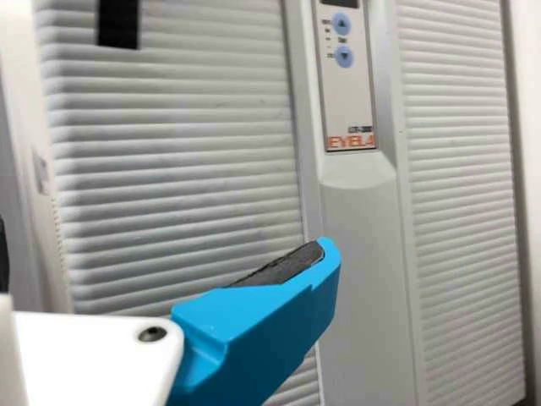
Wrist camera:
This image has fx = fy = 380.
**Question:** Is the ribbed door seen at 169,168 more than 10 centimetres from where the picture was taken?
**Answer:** yes

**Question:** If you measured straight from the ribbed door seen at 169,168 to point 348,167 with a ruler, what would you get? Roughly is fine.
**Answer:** 10 centimetres

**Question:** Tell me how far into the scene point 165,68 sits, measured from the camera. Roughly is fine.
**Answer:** 18 centimetres

